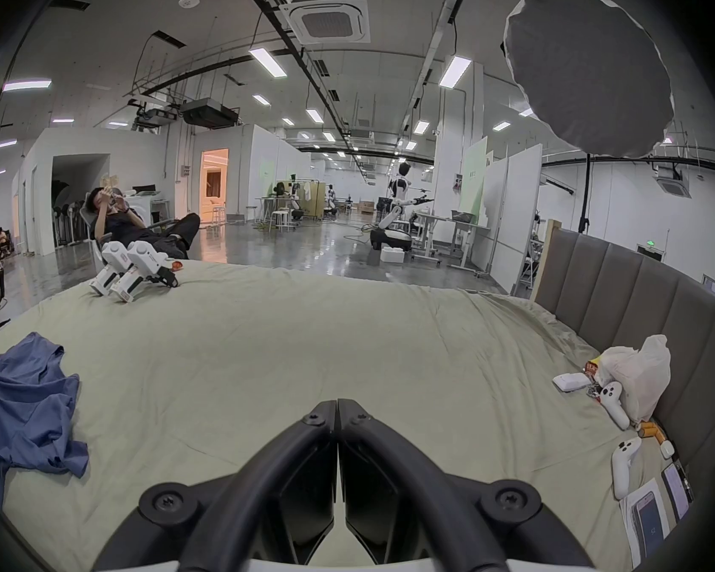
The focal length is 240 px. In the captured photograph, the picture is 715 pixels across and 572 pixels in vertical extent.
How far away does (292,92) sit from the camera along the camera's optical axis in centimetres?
533.6

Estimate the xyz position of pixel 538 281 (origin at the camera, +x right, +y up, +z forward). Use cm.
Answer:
(82.6, 3.2, 90.6)

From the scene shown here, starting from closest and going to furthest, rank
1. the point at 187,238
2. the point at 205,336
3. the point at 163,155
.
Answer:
1. the point at 205,336
2. the point at 187,238
3. the point at 163,155

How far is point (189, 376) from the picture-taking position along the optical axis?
330mm

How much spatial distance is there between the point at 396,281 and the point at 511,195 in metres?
1.900

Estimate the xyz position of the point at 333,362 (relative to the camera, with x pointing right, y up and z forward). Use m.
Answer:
(-0.044, -0.146, 0.442)

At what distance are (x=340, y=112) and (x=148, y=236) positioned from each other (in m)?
7.492

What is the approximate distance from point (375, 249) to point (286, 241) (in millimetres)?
1640

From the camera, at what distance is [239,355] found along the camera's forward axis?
41.5 centimetres

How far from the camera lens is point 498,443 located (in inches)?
10.94

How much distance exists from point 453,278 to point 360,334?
2823 millimetres

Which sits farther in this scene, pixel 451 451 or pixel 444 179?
pixel 444 179

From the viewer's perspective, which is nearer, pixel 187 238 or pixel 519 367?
pixel 519 367

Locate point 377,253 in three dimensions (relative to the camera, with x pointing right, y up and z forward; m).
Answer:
(0.320, 0.531, 3.861)

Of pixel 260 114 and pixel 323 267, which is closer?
pixel 323 267

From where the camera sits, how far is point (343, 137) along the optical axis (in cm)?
661.3

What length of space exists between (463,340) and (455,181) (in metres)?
5.664

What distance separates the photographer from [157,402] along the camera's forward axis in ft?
0.845

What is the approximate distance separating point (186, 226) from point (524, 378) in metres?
1.843

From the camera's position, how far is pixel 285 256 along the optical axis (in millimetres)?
3313

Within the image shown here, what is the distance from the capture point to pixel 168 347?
0.386 m

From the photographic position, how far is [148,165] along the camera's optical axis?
15.128 ft

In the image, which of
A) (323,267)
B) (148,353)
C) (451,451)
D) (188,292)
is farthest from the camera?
(323,267)
